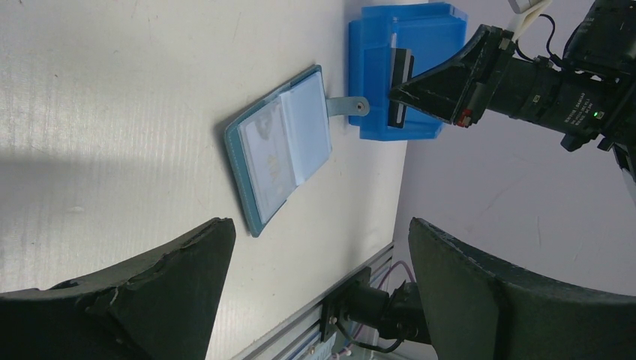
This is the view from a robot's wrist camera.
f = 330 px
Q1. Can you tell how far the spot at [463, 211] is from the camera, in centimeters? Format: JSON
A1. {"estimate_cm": 77.3}

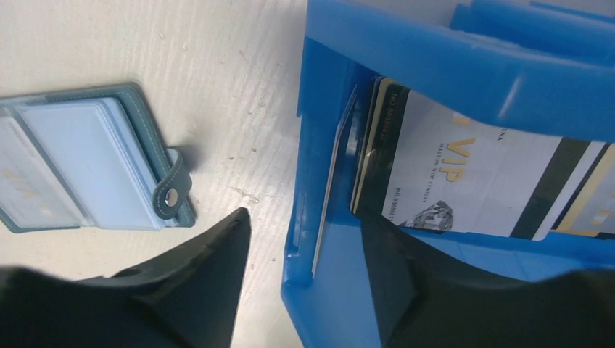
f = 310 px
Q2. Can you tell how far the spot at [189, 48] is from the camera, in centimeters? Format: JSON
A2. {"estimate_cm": 15.8}

